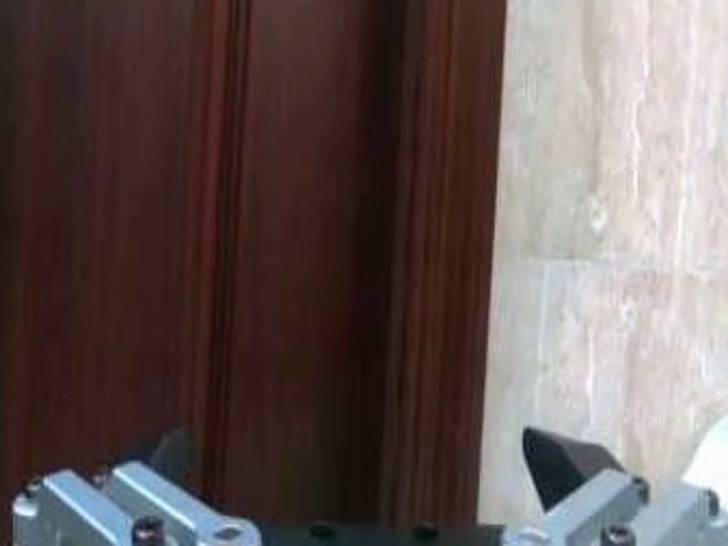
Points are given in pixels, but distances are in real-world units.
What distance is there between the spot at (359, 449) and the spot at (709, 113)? around 35.9 cm
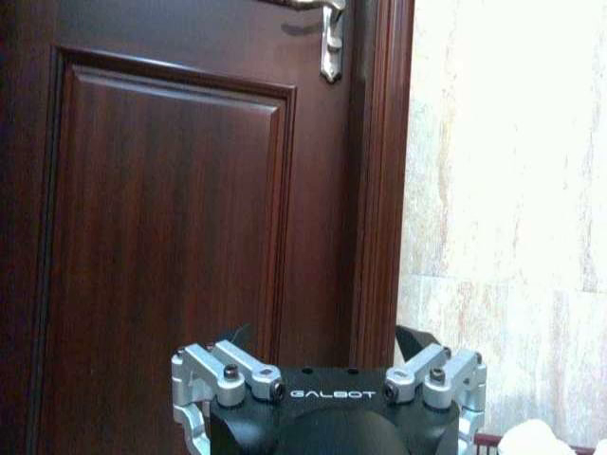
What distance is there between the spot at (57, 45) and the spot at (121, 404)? around 48.6 cm
